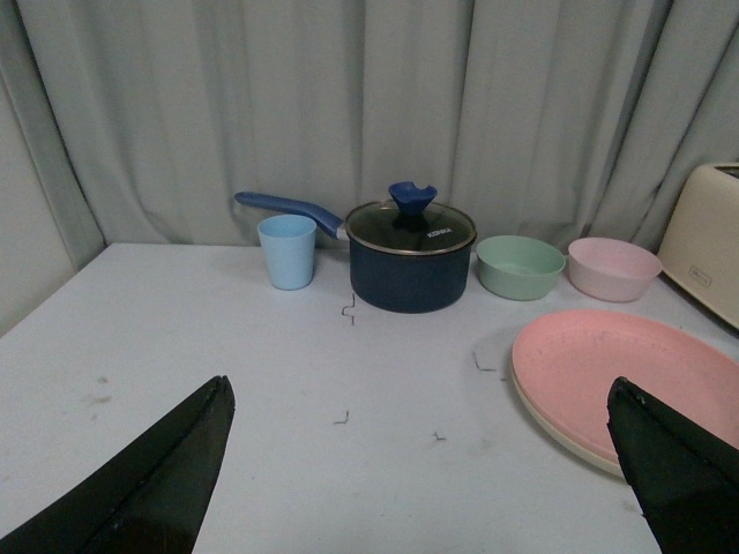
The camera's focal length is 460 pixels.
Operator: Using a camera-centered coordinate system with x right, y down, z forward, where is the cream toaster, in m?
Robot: (0.433, -0.043, 0.599)
